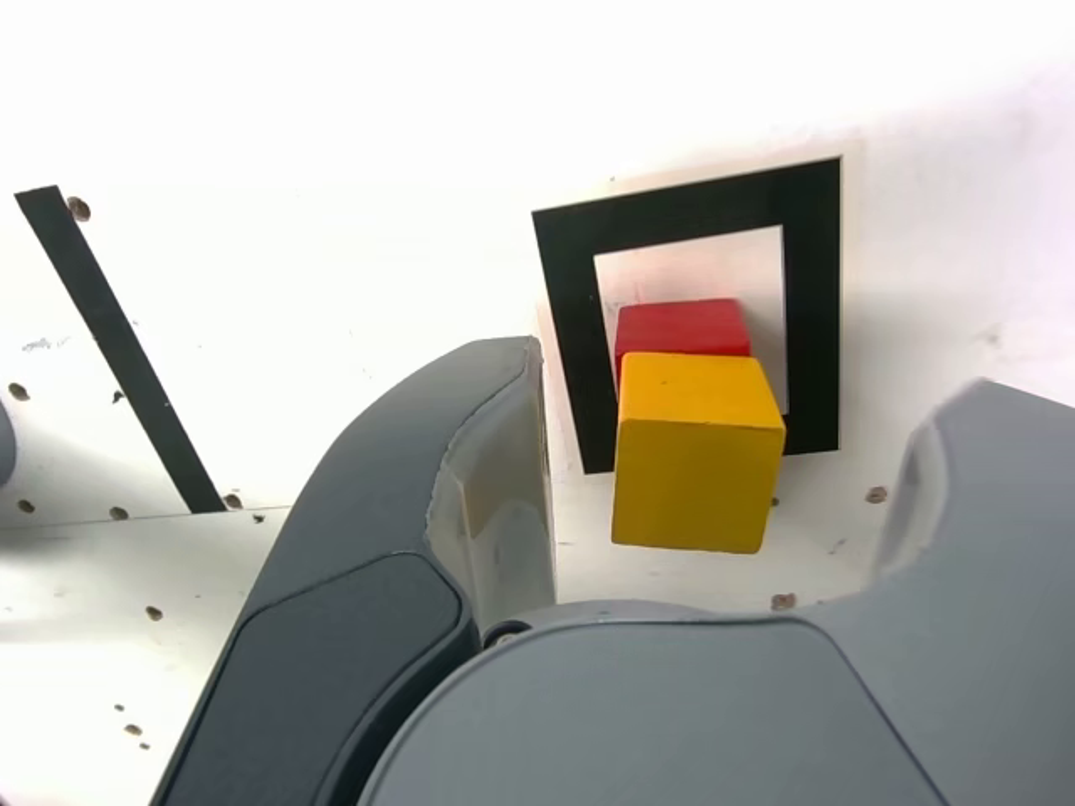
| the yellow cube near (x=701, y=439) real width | 1.5 inches |
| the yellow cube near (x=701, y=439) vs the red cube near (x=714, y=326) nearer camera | The yellow cube |
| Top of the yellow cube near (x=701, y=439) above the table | 3.2 inches |
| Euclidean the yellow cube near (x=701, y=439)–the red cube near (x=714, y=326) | 2.3 inches |
